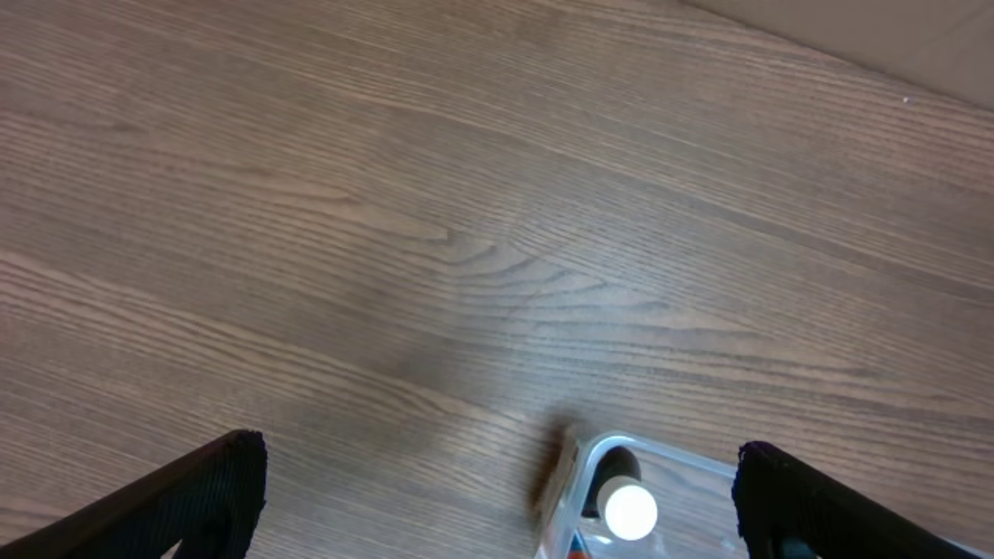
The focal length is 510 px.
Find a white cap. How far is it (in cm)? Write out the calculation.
Location: (626, 503)
Edges: (607, 527), (645, 489)
Span in the image = sqrt((645 - 607)^2 + (527 - 489)^2) = 54 px
Actual span ≈ 3.0 cm
Distance = focal length * actual span / span in the image = 510 * 3.0 / 54 = 28.3 cm
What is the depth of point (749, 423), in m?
0.406
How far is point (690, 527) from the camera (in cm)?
39.4
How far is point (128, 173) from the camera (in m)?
0.387
